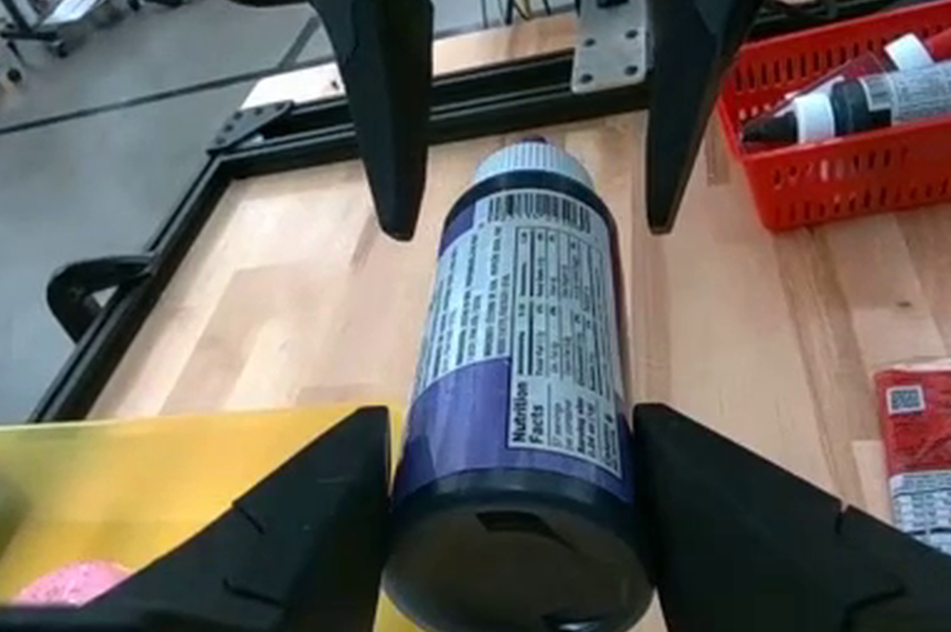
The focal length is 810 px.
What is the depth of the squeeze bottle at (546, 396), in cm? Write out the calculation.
True span ≈ 2.9 cm
Edge pixels: (408, 411), (626, 388)
Span in the image = sqrt((626 - 408)^2 + (411 - 388)^2) = 219 px
Distance = focal length * true span / span in the image = 810 * 2.9 / 219 = 10.7 cm
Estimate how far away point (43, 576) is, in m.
0.351
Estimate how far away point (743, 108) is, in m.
0.468
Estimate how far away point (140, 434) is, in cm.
35.9
